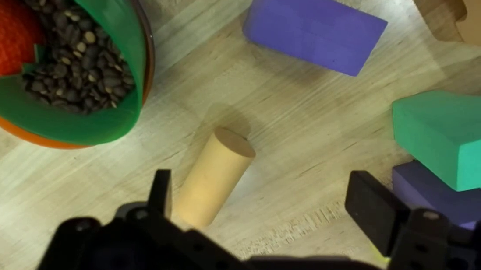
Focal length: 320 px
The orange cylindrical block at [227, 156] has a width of 3.6 cm.
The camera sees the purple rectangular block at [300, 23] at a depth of 19.3 cm.
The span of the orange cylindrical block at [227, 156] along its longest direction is 8.3 cm.
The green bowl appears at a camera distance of 21.6 cm.
